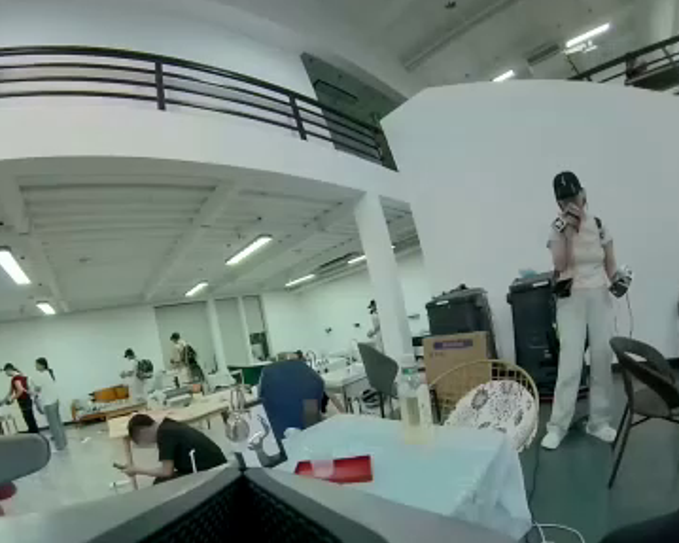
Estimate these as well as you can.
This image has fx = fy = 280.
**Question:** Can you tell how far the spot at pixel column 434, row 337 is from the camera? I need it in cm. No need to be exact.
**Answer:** 277 cm

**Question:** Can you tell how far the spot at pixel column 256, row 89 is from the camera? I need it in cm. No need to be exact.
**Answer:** 278 cm

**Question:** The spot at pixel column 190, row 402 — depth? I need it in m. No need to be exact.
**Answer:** 2.34 m

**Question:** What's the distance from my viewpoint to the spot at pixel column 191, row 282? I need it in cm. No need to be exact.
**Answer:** 457 cm

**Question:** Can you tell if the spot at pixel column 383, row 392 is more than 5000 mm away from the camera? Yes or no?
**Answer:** no

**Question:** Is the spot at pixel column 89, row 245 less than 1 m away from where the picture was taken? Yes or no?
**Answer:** no

